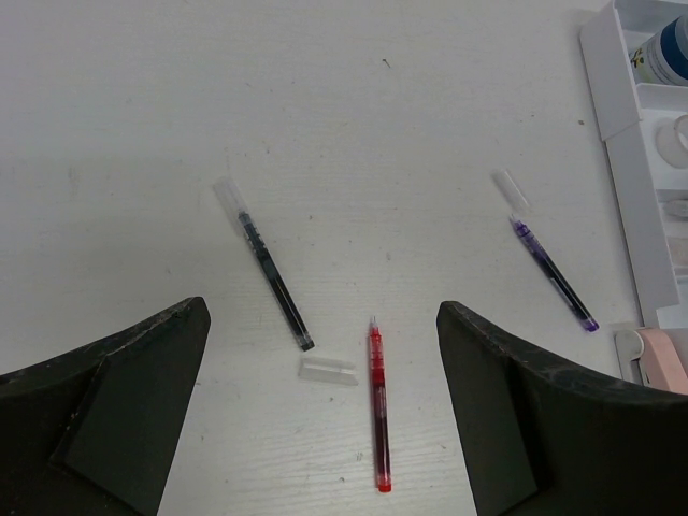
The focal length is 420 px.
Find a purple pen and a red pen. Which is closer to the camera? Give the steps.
Purple pen: at (549, 271), depth ≈ 36.6 cm
Red pen: at (380, 407), depth ≈ 30.9 cm
Compare the depths: 30.9 < 36.6
Closer to the camera: red pen
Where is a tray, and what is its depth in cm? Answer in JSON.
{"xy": [634, 215], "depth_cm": 38.5}
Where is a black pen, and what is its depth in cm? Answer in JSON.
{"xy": [272, 280], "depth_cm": 31.1}
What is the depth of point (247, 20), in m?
0.357
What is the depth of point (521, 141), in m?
0.395
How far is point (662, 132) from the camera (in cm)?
42.1
